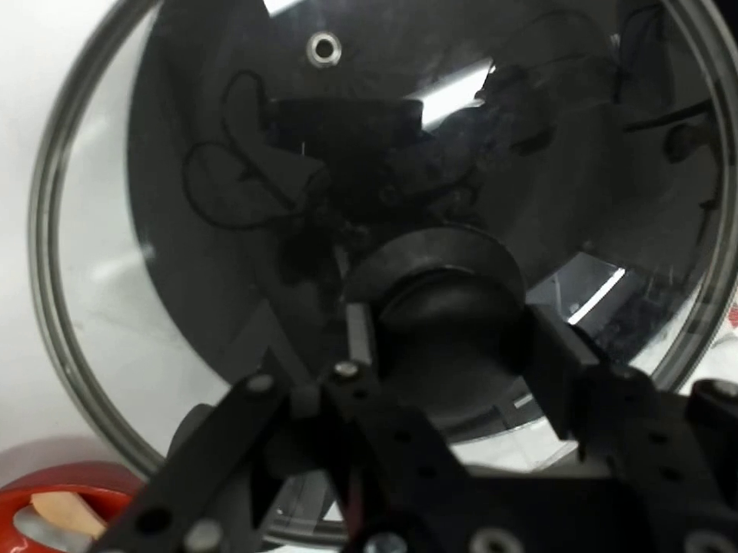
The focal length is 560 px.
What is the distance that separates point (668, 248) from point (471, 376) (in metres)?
0.11

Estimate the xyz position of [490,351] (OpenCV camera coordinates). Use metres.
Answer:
(0.035, 0.022, 0.165)

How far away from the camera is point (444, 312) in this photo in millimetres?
160

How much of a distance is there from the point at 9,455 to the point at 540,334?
0.34 metres

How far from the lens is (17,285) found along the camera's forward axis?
1.006ft

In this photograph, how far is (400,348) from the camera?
161 millimetres

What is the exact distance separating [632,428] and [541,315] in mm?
60

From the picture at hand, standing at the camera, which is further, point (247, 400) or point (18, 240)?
point (18, 240)

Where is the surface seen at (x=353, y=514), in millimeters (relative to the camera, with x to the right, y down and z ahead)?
(-3, 47, 111)

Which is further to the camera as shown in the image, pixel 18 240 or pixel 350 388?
pixel 18 240

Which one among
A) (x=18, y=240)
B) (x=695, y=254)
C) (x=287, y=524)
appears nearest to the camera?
(x=287, y=524)

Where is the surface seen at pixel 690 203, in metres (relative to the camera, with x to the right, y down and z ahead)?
(0.122, -0.028, 0.221)

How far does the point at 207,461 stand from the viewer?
3.72 inches

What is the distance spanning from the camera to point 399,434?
0.319 feet

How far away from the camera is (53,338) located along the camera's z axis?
7.87 inches

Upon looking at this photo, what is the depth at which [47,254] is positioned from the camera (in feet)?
0.63

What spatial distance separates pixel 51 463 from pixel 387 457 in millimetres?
343

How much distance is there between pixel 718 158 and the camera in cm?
21.4

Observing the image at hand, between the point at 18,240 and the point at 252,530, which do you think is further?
the point at 18,240

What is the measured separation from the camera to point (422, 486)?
0.282 feet

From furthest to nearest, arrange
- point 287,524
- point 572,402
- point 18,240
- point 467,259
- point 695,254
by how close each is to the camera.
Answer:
1. point 18,240
2. point 695,254
3. point 287,524
4. point 467,259
5. point 572,402

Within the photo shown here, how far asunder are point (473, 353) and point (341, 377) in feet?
0.18

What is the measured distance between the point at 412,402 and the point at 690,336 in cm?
13.5
